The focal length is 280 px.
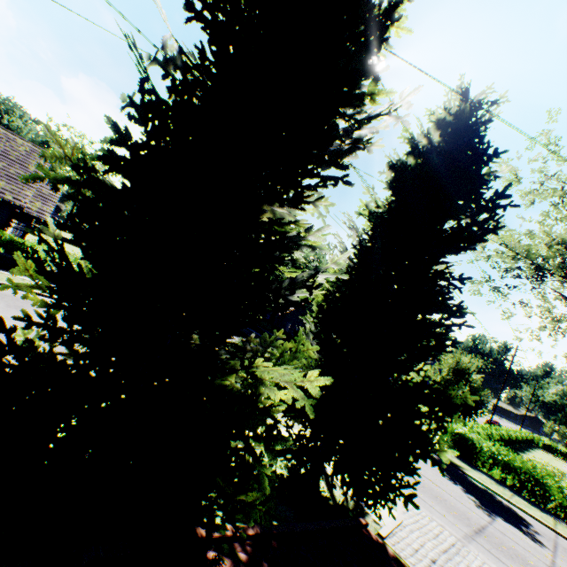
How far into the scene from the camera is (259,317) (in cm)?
381

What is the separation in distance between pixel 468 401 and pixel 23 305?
1607 centimetres

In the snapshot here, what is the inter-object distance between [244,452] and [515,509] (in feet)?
59.8

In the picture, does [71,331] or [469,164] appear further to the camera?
[469,164]

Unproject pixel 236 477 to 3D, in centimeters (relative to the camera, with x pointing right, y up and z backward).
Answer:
(-63, -259, -379)

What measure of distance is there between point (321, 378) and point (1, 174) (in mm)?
24120

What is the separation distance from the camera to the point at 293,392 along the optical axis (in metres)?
4.10

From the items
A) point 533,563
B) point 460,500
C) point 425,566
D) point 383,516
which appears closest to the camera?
point 425,566

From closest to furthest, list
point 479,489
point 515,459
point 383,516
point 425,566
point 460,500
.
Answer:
1. point 425,566
2. point 383,516
3. point 460,500
4. point 479,489
5. point 515,459

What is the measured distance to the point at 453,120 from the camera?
8109 millimetres

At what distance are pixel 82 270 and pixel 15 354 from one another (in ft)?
3.63

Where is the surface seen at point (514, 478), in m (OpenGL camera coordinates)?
(14.06, -11.90, -17.27)

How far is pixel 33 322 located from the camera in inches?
165

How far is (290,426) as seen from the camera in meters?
7.62

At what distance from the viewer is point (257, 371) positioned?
441cm

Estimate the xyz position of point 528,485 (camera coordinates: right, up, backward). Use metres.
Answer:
(14.61, -12.07, -16.91)

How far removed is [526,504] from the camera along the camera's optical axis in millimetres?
14977

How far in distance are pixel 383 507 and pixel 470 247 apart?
6.86m

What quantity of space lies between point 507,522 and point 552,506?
9.31 meters

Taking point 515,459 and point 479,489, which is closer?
point 479,489

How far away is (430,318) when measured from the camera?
674 cm

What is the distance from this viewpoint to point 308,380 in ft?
13.6

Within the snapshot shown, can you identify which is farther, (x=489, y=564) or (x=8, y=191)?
(x=8, y=191)
